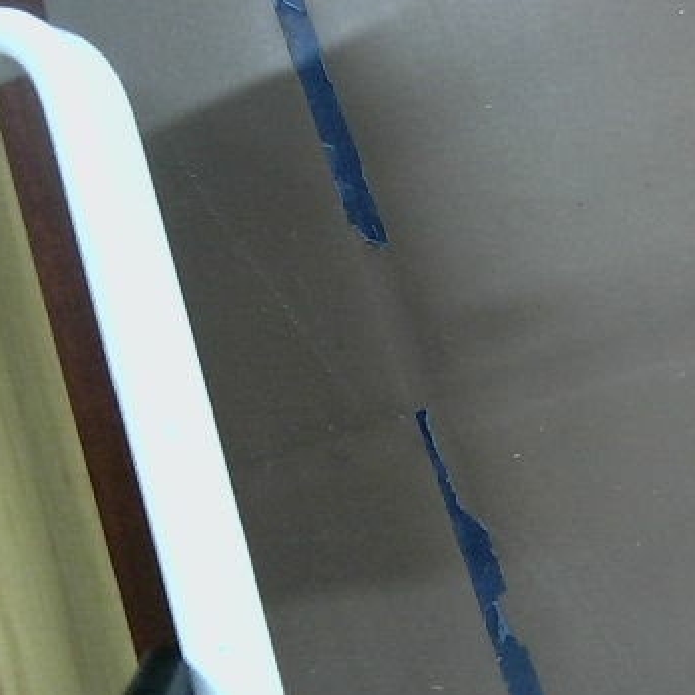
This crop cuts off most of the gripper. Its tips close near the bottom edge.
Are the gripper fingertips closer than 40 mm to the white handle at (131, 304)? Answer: nope
